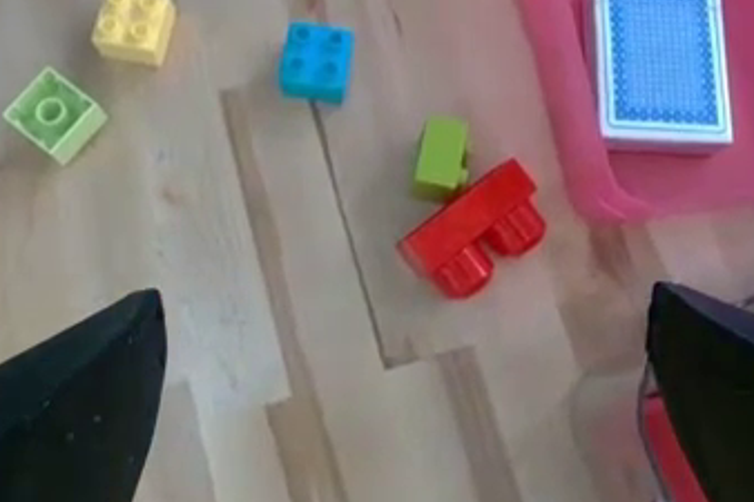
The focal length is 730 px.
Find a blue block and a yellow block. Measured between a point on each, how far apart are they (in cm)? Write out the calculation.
Blue block: at (313, 61), depth ≈ 35.2 cm
Yellow block: at (134, 25), depth ≈ 35.3 cm
Gap across the image ≈ 8.9 cm
Depth gap = 35.3 - 35.2 = 0.1 cm
Total distance = √(gap across the image² + depth gap²) = √(8.9² + 0.1²) = 8.9 cm
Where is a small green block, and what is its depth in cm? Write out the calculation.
Location: (442, 155)
Edge pixels: (440, 117), (440, 199)
Size in the image = 199 - 117 = 82 px
True size ≈ 3.8 cm
Depth = focal length · true size / size in the image = 730 · 3.8 / 82 = 33.8 cm
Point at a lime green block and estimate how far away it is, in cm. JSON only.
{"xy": [56, 114], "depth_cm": 34.6}
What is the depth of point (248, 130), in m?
0.363
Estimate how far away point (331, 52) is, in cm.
35.3
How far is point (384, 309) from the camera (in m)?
0.343
